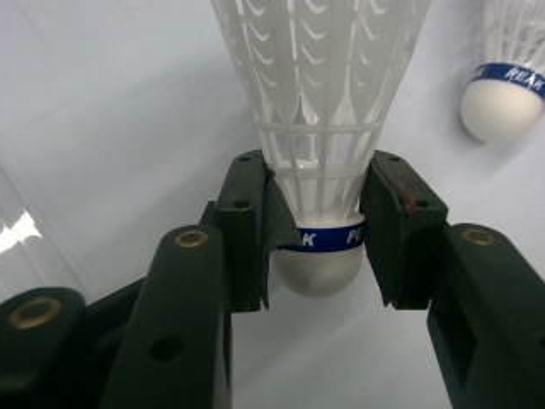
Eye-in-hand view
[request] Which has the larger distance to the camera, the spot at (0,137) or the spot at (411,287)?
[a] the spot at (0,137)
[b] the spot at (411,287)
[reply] a
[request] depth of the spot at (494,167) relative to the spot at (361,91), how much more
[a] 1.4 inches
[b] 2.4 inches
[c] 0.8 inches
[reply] b
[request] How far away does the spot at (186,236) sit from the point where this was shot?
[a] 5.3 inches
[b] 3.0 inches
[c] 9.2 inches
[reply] b
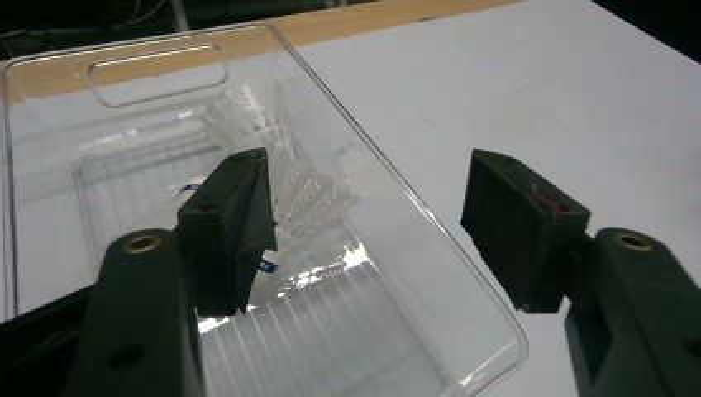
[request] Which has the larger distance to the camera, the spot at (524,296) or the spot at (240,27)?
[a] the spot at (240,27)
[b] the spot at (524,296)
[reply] a
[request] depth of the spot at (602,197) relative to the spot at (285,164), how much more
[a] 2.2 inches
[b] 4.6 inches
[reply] b
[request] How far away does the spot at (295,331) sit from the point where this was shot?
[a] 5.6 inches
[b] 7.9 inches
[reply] b
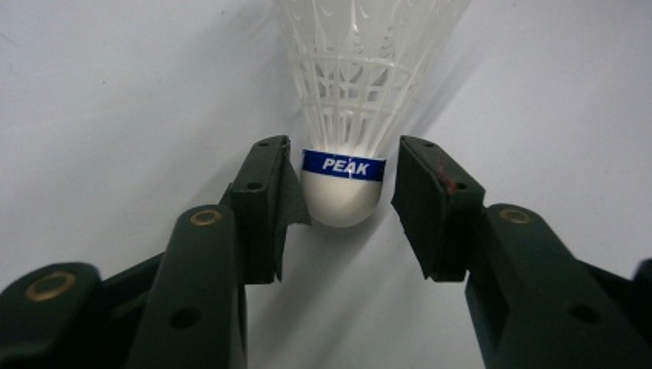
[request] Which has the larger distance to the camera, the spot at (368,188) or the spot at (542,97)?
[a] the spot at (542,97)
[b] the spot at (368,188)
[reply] a
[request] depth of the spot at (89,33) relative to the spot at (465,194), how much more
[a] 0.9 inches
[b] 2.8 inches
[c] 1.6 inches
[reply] c
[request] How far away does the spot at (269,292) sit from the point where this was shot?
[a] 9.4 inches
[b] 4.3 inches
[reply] b
